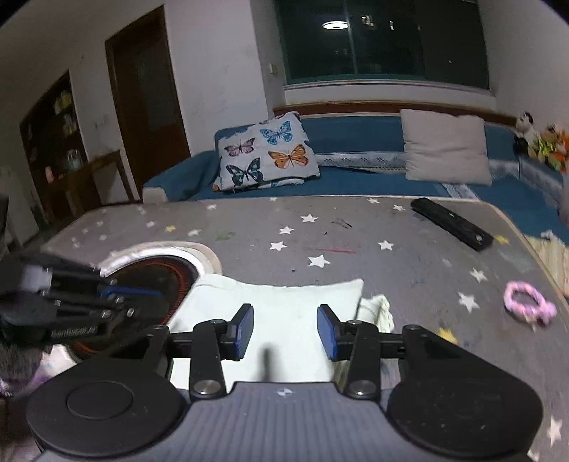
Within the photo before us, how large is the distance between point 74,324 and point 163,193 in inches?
58.08

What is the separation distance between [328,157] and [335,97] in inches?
32.98

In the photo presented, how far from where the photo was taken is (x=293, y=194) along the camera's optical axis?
4.732 ft

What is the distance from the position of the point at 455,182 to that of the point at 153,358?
1725mm

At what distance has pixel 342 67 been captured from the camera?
204.7 cm

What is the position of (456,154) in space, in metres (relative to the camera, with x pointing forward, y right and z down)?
(1.307, 1.063, -0.567)

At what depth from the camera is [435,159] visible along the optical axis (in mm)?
1366

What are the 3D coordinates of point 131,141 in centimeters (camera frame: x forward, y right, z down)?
(229.0, -160.4, -110.2)

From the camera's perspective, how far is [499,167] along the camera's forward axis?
1.301 m

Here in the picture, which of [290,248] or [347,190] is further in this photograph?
[347,190]

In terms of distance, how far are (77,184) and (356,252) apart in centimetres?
267.4

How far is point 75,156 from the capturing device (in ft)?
7.172

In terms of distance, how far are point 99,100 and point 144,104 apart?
64.8 cm

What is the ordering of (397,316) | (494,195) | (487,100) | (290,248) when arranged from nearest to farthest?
(397,316), (290,248), (494,195), (487,100)

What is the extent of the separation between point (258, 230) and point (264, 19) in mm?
2246

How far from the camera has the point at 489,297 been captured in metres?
0.230

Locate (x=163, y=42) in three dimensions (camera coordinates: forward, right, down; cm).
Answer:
(166.3, -109.3, -183.7)

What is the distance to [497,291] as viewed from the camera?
235 millimetres

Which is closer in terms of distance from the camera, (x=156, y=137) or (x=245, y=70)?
(x=245, y=70)

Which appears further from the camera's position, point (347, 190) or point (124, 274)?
point (347, 190)

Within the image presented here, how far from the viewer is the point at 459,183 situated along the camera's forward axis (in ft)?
4.361

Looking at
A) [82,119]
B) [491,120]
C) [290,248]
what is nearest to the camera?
[290,248]

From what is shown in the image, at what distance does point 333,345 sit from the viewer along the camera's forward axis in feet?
0.310
